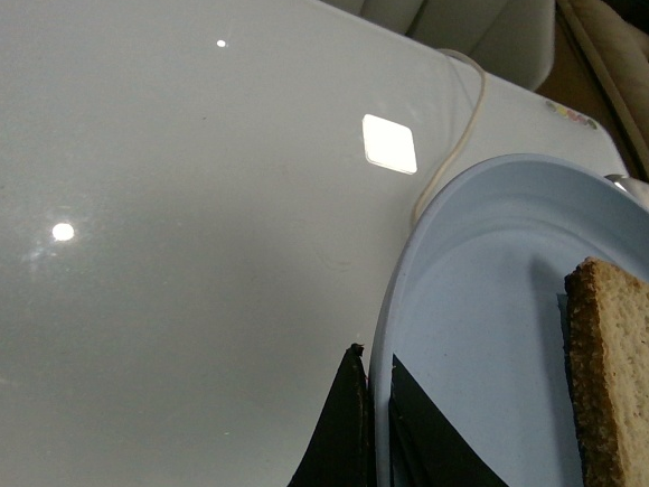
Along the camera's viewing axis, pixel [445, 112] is 614 millimetres out.
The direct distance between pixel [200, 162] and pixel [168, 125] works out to 46 millimetres.
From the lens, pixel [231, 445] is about 298 millimetres away.
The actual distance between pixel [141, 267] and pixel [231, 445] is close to 141 millimetres.
